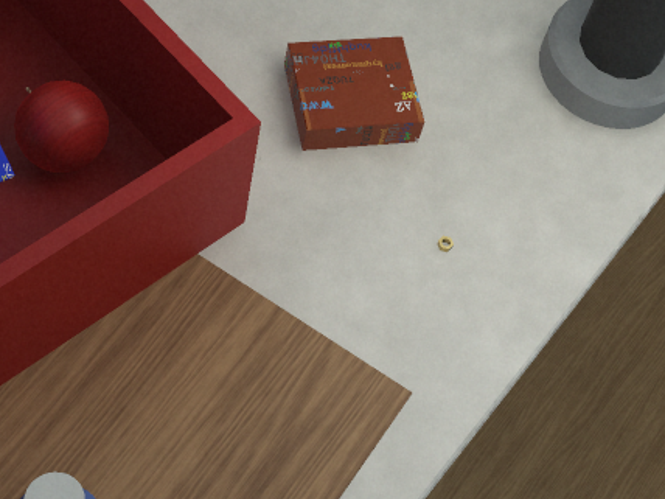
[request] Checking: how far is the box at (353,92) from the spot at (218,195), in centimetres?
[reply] approximately 15.6cm
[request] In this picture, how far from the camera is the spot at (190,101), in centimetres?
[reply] approximately 91.5cm
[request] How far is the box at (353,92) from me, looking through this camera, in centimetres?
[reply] approximately 102.1cm
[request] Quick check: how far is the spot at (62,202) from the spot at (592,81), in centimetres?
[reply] approximately 39.3cm
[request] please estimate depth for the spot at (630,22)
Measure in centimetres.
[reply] approximately 100.2cm
